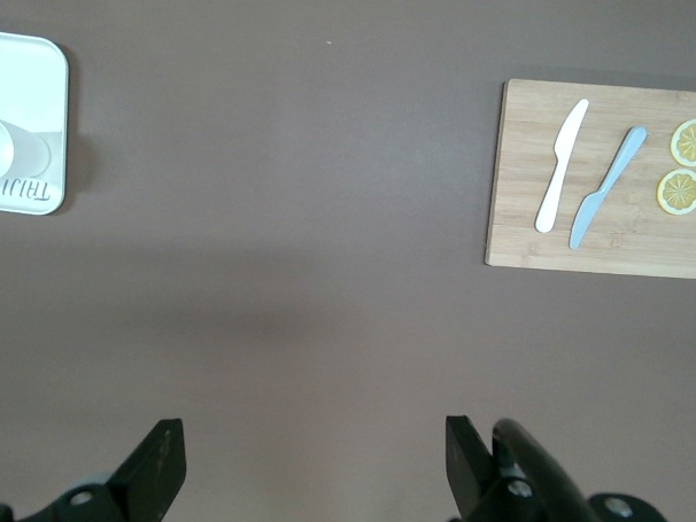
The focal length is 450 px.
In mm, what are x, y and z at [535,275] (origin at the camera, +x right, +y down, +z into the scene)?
(257, 20, 608)

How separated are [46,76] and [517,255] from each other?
0.649m

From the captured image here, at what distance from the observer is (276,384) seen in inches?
24.49

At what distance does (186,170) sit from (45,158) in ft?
0.602

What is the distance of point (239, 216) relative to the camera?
58.9 cm

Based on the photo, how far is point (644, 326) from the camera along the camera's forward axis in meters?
0.621

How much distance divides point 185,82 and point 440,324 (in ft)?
1.523

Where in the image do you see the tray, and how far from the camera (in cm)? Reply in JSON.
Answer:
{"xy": [38, 77], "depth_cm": 55.6}

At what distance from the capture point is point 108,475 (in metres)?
0.636

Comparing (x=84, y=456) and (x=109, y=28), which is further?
(x=84, y=456)

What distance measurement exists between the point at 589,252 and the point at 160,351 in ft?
1.967

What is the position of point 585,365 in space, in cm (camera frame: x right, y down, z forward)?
(33.6, 14.8, 62.7)

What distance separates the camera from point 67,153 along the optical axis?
573mm

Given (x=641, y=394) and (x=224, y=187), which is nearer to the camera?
(x=224, y=187)

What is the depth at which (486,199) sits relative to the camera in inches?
23.34

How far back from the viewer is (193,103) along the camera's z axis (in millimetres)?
567

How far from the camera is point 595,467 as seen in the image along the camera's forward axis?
650 mm
